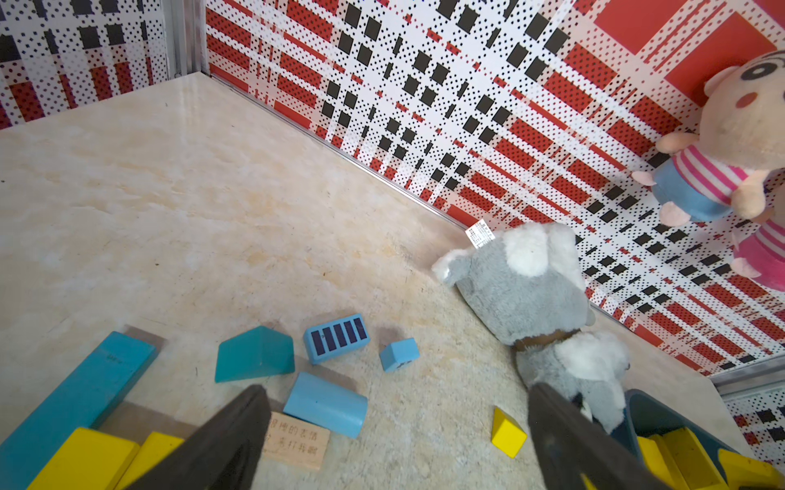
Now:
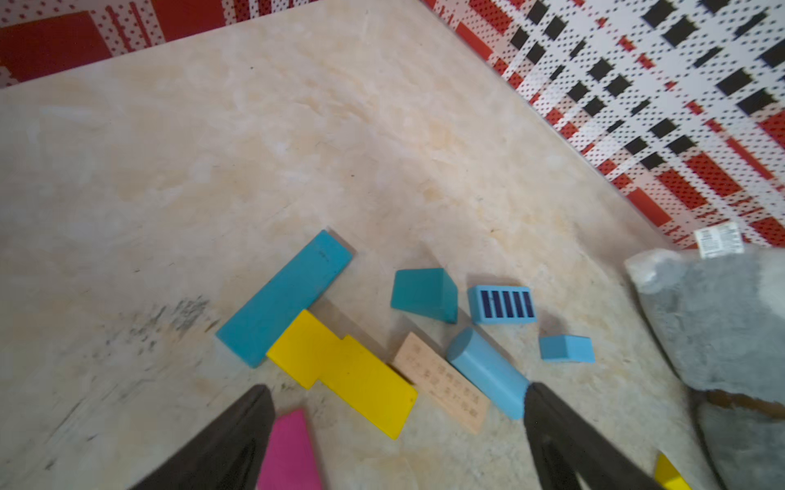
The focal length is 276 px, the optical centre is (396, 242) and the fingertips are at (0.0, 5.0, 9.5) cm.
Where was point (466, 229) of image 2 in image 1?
[297, 280]
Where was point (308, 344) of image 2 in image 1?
[85, 463]
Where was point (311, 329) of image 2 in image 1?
[89, 447]
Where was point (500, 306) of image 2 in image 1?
[332, 339]
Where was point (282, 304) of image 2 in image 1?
[52, 432]
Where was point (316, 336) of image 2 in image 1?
[97, 453]
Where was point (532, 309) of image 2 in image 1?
[365, 331]
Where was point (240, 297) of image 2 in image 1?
out of view
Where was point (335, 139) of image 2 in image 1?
[131, 233]
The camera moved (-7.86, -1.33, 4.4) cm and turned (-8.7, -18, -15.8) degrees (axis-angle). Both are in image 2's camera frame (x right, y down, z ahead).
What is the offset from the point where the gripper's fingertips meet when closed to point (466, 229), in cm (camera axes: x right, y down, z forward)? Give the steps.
Match in image 1: (297, 280)
Lens distortion: small
Without the rotation = (297, 280) rotated by (8.7, 18, 15.8) degrees = (386, 222)
Shift in x = 386 - 466 = -80 px
Pixels from centre = 386 - 396 = -10 px
Depth = (focal length * move right - pixels from centre * move ahead) / shift = (276 * (-7.86) - (-10) * 4.4) / (-80) = (-2169.36 - (-44)) / (-80) = -2125.36 / (-80) = 26.6 cm
Right of the camera: about 6.8 cm
Down from the camera: about -1.1 cm
Offset = (right, down, depth) - fingertips = (6.8, -1.1, 26.6) - (0.0, 5.0, 9.5) = (6.8, -6.1, 17.1) cm
Between the fingers? no
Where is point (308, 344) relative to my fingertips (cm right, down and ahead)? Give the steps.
Match in image 1: (85, 463)
Lens distortion: small
Without the rotation = (85, 463) rotated by (8.7, 18, 15.8) degrees = (220, 307)
Shift in x = 220 - 308 = -88 px
Pixels from centre = 220 - 396 = -176 px
Depth = (focal length * move right - pixels from centre * move ahead) / shift = (276 * (-7.86) - (-176) * 4.4) / (-88) = (-2169.36 - (-774.4)) / (-88) = -1394.96 / (-88) = 15.9 cm
Right of the camera: about -5.1 cm
Down from the camera: about 5.5 cm
Offset = (right, down, depth) - fingertips = (-5.1, 5.5, 15.9) - (0.0, 5.0, 9.5) = (-5.1, 0.5, 6.4) cm
Between the fingers? no
